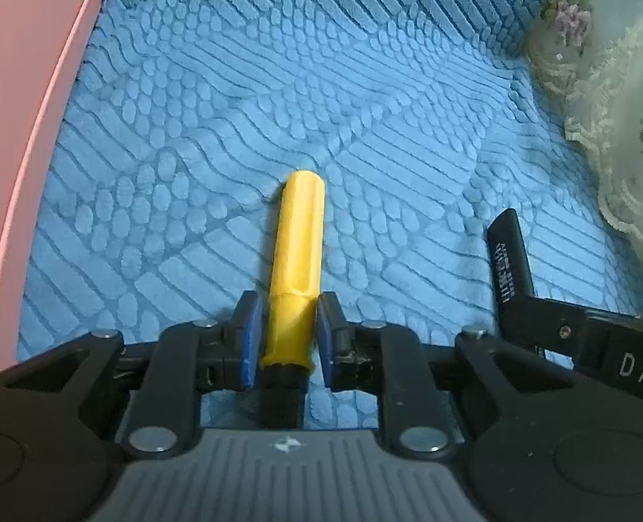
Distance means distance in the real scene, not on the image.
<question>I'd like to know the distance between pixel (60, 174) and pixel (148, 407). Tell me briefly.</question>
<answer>Approximately 208 millimetres.</answer>
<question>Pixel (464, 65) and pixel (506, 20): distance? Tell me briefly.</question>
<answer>62 millimetres or so.</answer>
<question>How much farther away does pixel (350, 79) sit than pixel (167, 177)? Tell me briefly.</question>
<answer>Approximately 68 millimetres.</answer>
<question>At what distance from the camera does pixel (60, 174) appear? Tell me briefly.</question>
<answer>It's 229 millimetres away.</answer>
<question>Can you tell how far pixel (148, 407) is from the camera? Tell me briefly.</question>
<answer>Depth: 72 millimetres.</answer>
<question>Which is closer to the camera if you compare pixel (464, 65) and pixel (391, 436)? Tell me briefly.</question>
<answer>Pixel (391, 436), it seems.</answer>
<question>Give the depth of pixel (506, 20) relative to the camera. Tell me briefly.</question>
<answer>335 millimetres.</answer>
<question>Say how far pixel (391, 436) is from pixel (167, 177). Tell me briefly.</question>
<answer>Roughly 208 millimetres in a straight line.</answer>
